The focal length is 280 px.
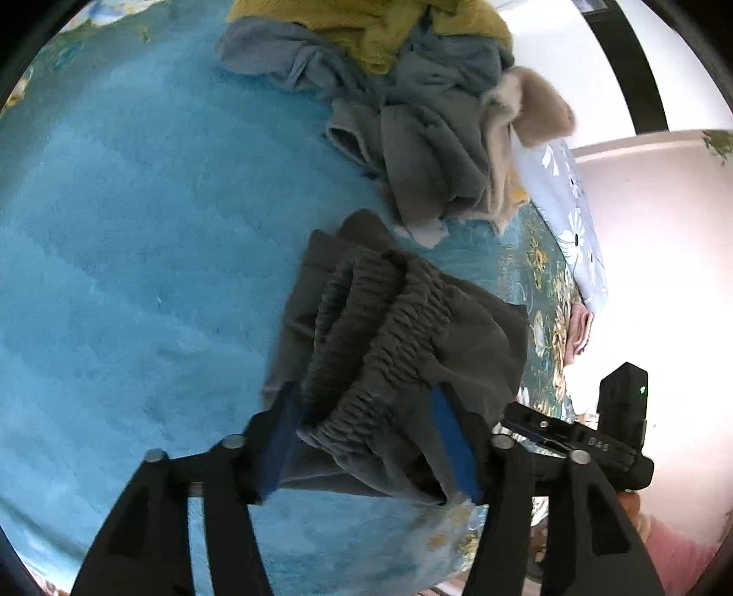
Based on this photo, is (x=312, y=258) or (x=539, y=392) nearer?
(x=312, y=258)

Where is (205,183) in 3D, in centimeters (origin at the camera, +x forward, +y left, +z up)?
(12.9, 9.0, 7.4)

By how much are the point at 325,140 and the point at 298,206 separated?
2.51 inches

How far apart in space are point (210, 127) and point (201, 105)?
0.021 m

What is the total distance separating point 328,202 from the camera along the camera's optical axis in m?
0.178

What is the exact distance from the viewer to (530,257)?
1.443 feet

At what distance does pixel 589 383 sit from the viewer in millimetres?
621

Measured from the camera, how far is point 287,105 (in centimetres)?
15.9

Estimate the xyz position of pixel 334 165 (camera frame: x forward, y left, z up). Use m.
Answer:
(0.182, 0.022, 0.106)

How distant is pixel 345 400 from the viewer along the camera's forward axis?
0.423 feet

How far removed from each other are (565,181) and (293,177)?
2.465 ft

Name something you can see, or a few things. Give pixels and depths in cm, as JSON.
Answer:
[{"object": "blue blanket", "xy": [137, 229], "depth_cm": 10.6}]

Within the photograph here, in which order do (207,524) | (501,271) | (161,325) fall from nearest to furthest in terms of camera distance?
(207,524)
(161,325)
(501,271)

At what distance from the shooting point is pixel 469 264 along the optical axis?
0.312 metres

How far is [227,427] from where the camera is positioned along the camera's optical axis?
5.23 inches

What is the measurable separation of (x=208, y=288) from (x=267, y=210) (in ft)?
0.189

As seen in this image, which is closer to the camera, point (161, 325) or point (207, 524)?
point (207, 524)

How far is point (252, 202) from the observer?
0.147 meters
